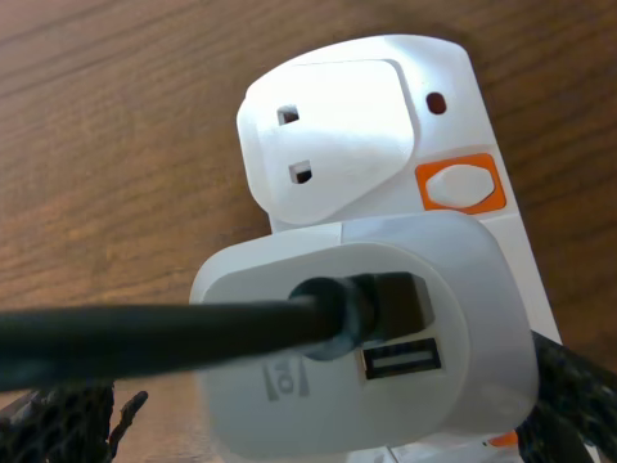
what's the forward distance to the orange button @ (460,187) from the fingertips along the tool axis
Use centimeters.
The orange button @ (460,187): 3.1 cm.
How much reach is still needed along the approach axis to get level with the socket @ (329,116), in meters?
I'd say 0.046 m.
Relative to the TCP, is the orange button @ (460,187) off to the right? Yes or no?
Yes
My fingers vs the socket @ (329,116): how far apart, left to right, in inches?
0.4 in to the right to line up with the socket @ (329,116).
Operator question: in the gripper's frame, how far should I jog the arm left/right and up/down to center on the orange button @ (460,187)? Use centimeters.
The sideways and vertical offset from the gripper's axis to the orange button @ (460,187) is 4.5 cm to the right and 3.6 cm up.
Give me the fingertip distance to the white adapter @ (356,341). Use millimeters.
That's about 58 mm.
